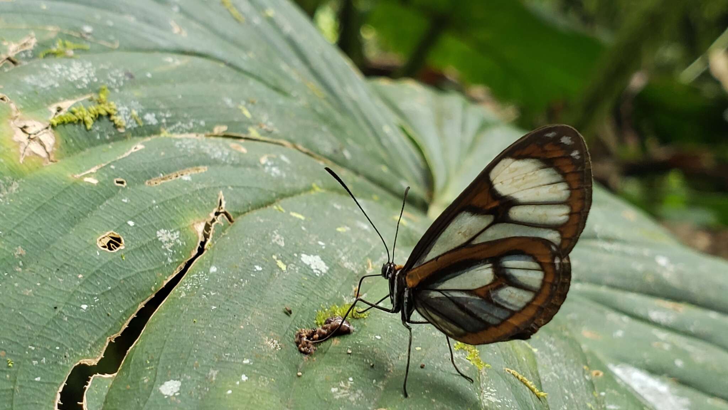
Query: How far back from the lens is the hole in leaf near [133, 327]?
Result: 10.8 centimetres
Query: What's the range from the camera to the butterfly near [496, 245]?
Result: 12.8 centimetres
Query: distance the butterfly near [496, 245] and the spot at [223, 137]
Result: 5.6 centimetres
Query: If you measured straight from the brown debris on leaf near [320, 333] to the hole in leaf near [133, 327] with a ruler, what would you get?
Result: 2.8 centimetres
Query: Need to know the nearer one: the spot at [526, 316] or the spot at [223, 137].
Result: The spot at [526, 316]
Query: In this picture, how far from the camera is the brown debris on leaf near [320, 333]?
Result: 11.4 centimetres
Query: In three-dimensional space, how far apart are the spot at [526, 316] and the spot at [509, 179]?
Result: 2.4 centimetres
Query: Does the spot at [509, 179] fall at a range of less than 30 centimetres from the camera?
Result: Yes
